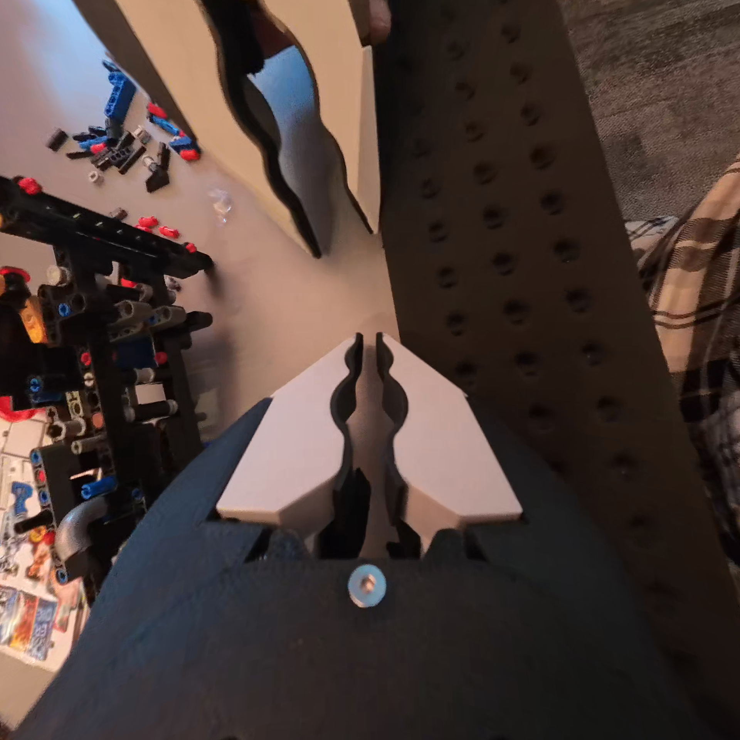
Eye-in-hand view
point (x=451, y=735) z distance from camera - 3.6 centimetres
deeper of point (x=143, y=525) and point (x=45, y=345) - point (x=45, y=345)
point (x=399, y=41) camera range - 15.1 centimetres
lens-to-point (x=504, y=417) distance - 12.3 centimetres
distance camera to point (x=59, y=19) - 23.6 centimetres
